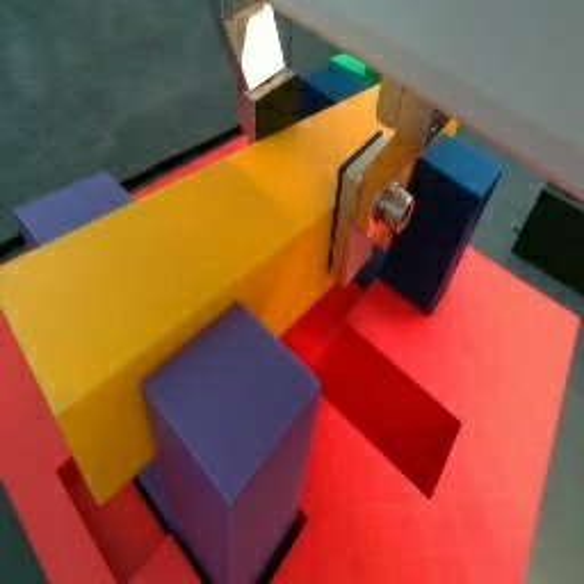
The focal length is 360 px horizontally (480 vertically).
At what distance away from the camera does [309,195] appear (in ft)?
0.389

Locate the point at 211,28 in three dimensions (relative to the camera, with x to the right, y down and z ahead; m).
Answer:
(-0.076, -0.206, 0.366)

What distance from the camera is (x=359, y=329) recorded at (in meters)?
0.173

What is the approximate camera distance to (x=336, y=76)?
0.197 m

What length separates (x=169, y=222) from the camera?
0.331 ft

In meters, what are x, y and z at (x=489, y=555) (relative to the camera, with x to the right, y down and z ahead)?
(0.070, 0.067, 0.121)

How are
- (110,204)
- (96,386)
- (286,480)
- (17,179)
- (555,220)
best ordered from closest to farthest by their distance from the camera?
(96,386), (286,480), (110,204), (17,179), (555,220)

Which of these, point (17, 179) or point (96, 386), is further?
point (17, 179)

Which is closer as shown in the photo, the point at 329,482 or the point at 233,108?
the point at 329,482

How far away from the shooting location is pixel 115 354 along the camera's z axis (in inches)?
2.93

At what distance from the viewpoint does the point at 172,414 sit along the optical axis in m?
0.076

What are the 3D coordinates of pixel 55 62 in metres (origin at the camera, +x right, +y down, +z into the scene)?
(-0.179, -0.136, 0.276)

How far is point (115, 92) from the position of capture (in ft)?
0.993

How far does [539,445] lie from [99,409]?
0.164 m

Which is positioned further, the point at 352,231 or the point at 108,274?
the point at 352,231

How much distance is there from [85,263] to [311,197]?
6.8cm

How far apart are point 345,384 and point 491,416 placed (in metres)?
0.067

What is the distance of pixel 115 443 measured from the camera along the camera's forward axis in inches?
3.25

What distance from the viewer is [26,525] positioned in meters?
0.112

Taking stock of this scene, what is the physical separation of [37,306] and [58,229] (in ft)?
0.120

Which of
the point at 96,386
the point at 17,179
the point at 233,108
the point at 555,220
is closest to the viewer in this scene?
the point at 96,386

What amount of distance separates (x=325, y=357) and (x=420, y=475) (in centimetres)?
6.3

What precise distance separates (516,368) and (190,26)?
0.356 m
